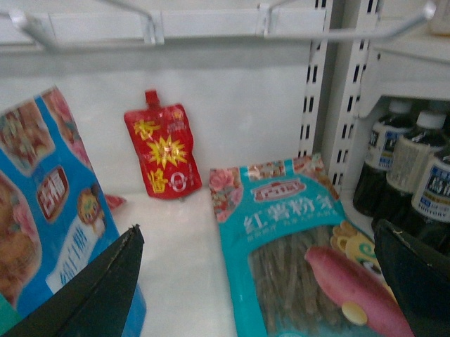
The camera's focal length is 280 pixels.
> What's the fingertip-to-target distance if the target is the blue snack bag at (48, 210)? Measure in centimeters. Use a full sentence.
The separation between the fingertips and the blue snack bag at (48, 210) measures 15.3 centimeters.
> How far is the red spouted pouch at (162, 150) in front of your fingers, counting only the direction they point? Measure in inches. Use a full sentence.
The along-axis distance from the fingertips to the red spouted pouch at (162, 150) works out to 13.1 inches.
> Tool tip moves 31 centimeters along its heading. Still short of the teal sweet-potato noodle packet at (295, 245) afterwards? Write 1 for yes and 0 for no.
0
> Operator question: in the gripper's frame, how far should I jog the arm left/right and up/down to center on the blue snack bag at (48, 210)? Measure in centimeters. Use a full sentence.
The in-plane displacement from the gripper axis to the blue snack bag at (48, 210) amounts to 12.8 centimeters to the left and 4.3 centimeters down.
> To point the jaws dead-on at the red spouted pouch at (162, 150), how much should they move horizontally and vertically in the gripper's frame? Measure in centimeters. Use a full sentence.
The sideways and vertical offset from the gripper's axis to the red spouted pouch at (162, 150) is 11.6 centimeters to the left and 12.3 centimeters down.
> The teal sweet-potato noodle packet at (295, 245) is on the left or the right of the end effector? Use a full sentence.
To reach the teal sweet-potato noodle packet at (295, 245), the hand has to go right.
